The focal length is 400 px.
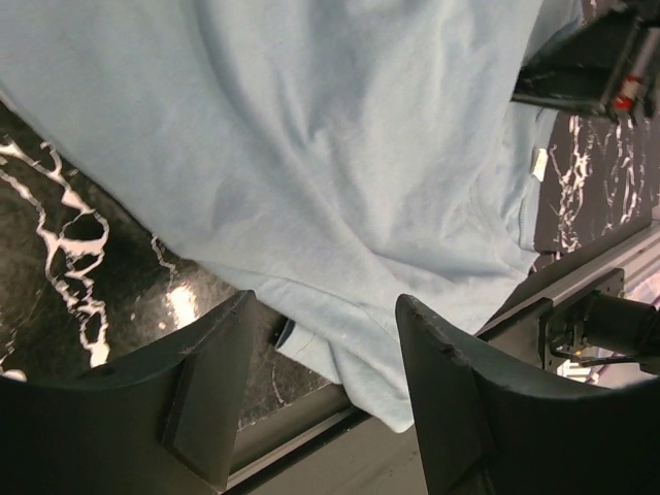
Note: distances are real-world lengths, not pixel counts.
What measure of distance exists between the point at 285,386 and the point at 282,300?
0.062 metres

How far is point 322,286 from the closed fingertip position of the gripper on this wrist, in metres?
0.097

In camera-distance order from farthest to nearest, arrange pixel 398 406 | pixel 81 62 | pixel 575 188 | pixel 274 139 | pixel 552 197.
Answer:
pixel 575 188
pixel 552 197
pixel 398 406
pixel 274 139
pixel 81 62

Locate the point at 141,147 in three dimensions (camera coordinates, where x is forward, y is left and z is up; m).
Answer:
(0.189, 0.090, 0.049)

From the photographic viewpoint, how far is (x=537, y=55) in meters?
0.307

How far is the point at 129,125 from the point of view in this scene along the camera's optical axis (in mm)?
185

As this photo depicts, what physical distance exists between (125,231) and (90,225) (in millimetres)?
15

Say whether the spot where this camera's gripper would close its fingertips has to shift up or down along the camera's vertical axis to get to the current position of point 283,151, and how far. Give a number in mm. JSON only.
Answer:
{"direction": "up", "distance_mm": 76}

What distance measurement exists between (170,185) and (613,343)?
1.564 ft

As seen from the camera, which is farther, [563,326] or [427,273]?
[563,326]

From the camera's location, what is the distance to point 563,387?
6.6cm

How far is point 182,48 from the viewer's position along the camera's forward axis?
0.631ft

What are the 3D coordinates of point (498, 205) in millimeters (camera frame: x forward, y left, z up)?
(360, -150, 41)

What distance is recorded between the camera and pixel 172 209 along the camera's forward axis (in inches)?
7.87

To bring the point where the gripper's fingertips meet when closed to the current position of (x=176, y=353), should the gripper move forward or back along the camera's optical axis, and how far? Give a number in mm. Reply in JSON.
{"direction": "back", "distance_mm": 63}

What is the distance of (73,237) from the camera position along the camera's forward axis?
0.179 meters

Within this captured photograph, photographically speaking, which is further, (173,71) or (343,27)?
(343,27)

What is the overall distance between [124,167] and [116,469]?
0.518 feet

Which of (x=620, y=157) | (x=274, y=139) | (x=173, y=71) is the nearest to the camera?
(x=173, y=71)

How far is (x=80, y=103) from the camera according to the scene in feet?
0.567

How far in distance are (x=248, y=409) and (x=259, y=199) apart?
127 millimetres

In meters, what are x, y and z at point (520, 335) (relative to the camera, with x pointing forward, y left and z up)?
(0.411, -0.194, -0.087)

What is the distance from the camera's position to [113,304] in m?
0.192

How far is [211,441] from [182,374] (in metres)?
0.030

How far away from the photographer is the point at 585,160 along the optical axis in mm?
442

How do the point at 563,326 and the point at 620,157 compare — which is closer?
the point at 563,326

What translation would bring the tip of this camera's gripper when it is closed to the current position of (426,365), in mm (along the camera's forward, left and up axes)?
(-41, -28, -12)
